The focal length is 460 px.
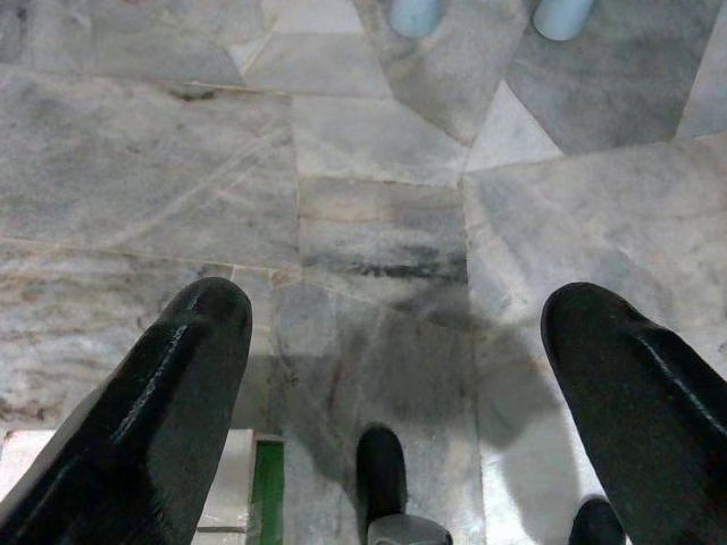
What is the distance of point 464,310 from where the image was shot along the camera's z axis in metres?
0.722

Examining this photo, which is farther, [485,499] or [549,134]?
[549,134]

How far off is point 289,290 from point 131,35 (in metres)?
0.573

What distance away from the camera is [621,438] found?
0.076m

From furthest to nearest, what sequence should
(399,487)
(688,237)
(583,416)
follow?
(688,237) → (399,487) → (583,416)

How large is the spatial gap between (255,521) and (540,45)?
0.875 metres

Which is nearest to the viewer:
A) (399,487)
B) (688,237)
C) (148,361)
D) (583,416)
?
(148,361)

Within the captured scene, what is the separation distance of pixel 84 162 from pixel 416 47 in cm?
61.4

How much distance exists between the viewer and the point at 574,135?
791 millimetres

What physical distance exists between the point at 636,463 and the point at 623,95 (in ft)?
2.993

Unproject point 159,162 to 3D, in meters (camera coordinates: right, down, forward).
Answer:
(-0.355, -0.192, 0.786)

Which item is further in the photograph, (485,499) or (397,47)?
(397,47)

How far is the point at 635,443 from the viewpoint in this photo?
0.238 ft

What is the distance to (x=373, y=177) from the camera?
0.773 meters

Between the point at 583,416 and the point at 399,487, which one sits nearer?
the point at 583,416

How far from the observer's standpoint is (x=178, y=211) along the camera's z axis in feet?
2.510

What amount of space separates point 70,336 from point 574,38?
3.275ft

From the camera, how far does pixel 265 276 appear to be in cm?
73.7

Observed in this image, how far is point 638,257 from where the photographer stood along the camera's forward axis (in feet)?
2.441

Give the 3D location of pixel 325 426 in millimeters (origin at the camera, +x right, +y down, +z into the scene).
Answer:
(-63, 224, 685)

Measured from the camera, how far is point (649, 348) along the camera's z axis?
7.2cm

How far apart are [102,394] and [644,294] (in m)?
0.820

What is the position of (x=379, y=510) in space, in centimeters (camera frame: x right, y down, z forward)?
(1.6, 31.1, 61.3)
